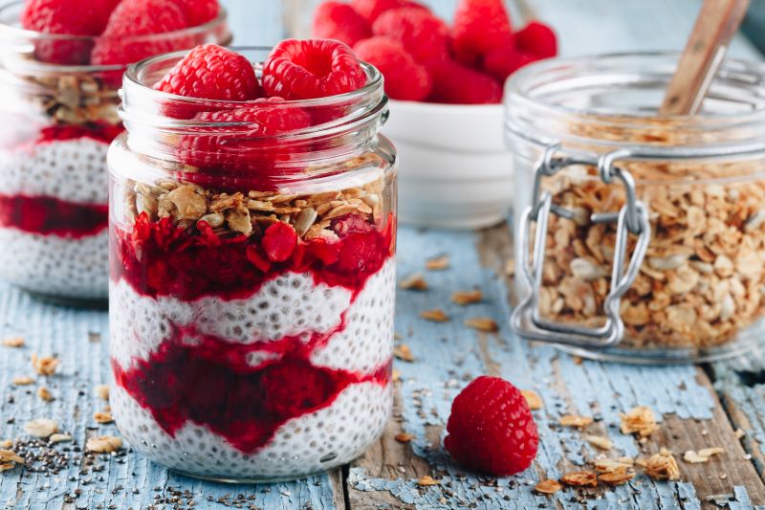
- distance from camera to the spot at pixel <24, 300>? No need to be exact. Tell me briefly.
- 50 centimeters.
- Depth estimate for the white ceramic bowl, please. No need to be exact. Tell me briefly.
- Somewhere near 55 centimeters.
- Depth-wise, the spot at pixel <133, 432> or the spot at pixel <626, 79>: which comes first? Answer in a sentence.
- Pretty sure it's the spot at pixel <133, 432>.
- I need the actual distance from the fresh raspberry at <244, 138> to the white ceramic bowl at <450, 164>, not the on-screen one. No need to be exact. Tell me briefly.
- Straight line: 19 centimeters.
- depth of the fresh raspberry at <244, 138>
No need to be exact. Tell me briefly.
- Around 37 centimeters.
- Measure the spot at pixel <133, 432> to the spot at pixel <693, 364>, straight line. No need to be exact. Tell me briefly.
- Around 16 centimeters, point to point.
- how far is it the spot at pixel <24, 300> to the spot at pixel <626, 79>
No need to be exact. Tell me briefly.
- Around 19 centimeters.
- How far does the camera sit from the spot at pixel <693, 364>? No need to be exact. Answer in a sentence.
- Its depth is about 47 centimeters.
